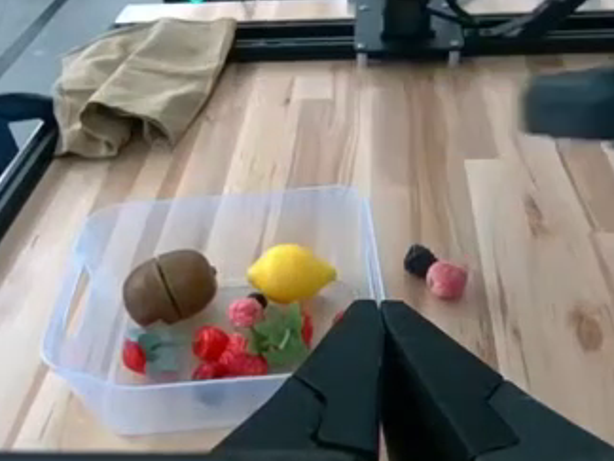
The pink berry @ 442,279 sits 14.0 in from the gripper's fingertips.
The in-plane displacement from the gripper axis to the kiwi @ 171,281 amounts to 4.8 in left and 5.0 in down.
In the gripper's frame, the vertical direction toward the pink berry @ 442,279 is down.
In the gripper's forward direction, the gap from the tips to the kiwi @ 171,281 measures 11.4 in.
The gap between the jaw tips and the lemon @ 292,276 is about 12.6 in.
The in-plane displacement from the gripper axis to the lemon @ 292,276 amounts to 1.5 in left and 4.8 in down.
